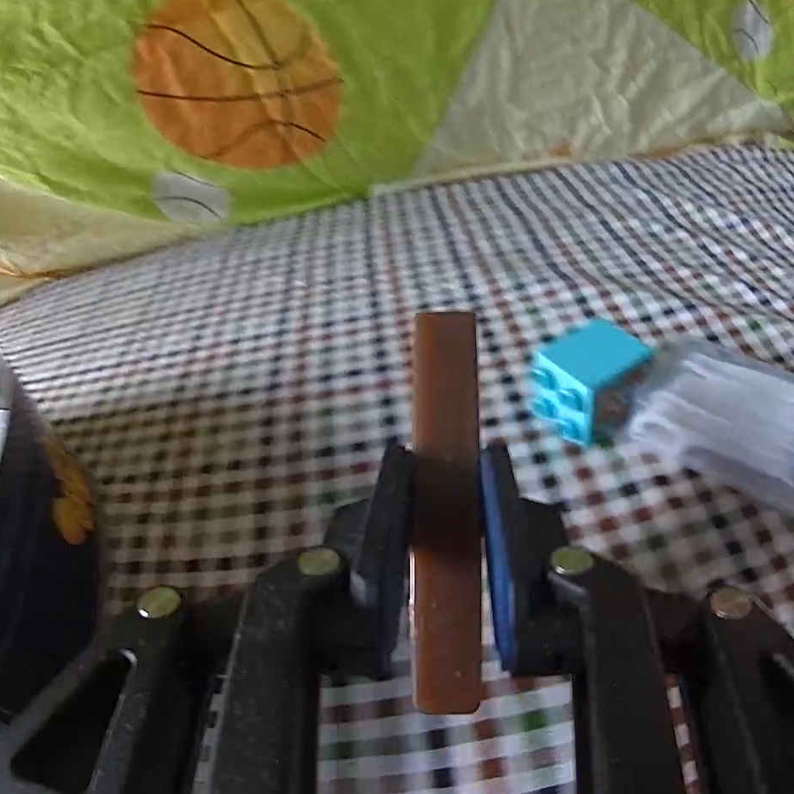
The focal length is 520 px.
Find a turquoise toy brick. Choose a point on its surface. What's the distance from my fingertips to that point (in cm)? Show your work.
Where the fingertips would meet: at (443, 465), depth: about 13.1 cm
Turquoise toy brick: at (585, 376), depth: about 18.7 cm
Forward = object depth - fingertip depth = 18.7 - 13.1 = 5.6 cm
Right of the fingertips: about 5.2 cm
Down from the fingertips: about -1.8 cm
Distance = sqrt(forward^2 + right^2 + down^2) = sqrt(5.6^2 + 5.2^2 + (-1.8)^2) = 7.9 cm
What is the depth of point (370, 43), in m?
0.344
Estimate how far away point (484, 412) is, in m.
0.220
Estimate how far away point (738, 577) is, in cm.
13.9
